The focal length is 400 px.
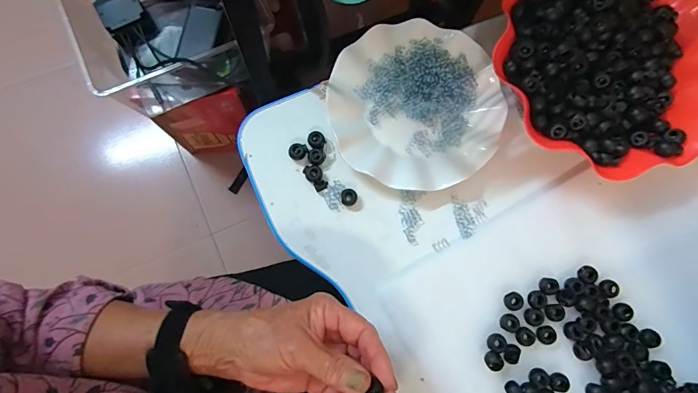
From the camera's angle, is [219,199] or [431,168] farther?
[219,199]

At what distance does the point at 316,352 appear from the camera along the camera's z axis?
0.949ft

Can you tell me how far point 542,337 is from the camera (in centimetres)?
38.0

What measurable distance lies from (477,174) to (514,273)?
0.355 feet

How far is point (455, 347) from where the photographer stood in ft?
1.255

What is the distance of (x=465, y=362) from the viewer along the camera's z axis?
1.243ft

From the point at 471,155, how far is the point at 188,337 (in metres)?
0.314

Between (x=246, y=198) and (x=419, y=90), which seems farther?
(x=246, y=198)

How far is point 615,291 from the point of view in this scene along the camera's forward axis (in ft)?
1.284

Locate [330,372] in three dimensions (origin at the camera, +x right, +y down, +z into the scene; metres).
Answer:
(-0.014, 0.127, 0.285)

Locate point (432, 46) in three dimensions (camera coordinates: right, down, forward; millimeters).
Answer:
(91, -163, 431)

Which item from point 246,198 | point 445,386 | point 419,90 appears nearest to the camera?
point 445,386

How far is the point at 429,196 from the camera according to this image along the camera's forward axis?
41.7 centimetres

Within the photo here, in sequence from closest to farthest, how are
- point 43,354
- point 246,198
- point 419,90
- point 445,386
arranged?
1. point 43,354
2. point 445,386
3. point 419,90
4. point 246,198

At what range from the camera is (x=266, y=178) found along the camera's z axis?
413 millimetres

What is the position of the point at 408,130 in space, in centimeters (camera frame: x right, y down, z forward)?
(6.4, -7.2, 42.7)

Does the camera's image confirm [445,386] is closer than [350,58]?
Yes

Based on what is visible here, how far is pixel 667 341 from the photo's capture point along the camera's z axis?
15.19 inches

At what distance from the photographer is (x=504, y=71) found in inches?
15.62

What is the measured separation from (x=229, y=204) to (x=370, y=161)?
0.754 m

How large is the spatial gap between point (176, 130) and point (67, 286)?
0.613 m

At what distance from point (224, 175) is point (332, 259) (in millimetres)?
761

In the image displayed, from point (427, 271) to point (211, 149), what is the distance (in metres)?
0.829
